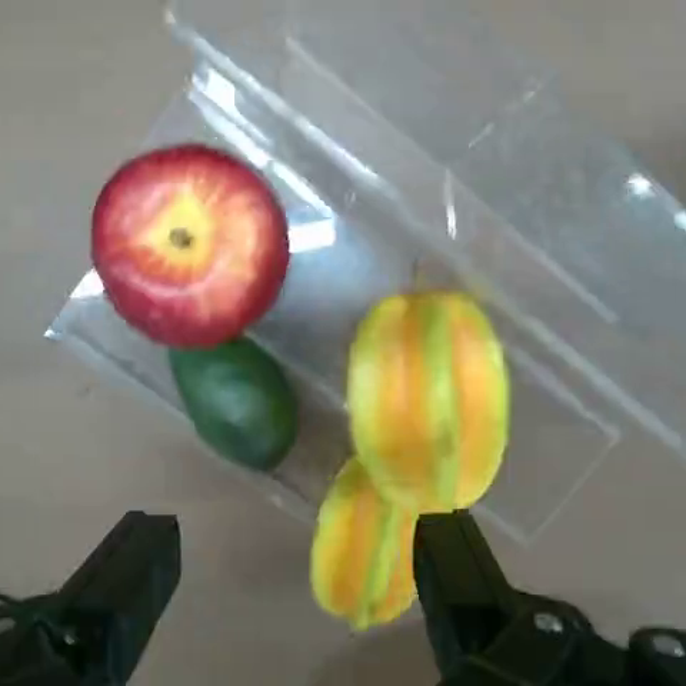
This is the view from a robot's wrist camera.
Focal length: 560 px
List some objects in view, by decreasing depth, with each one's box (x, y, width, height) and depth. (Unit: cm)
green avocado: [169, 337, 128, 135], 28.7 cm
red apple: [91, 144, 198, 203], 20.0 cm

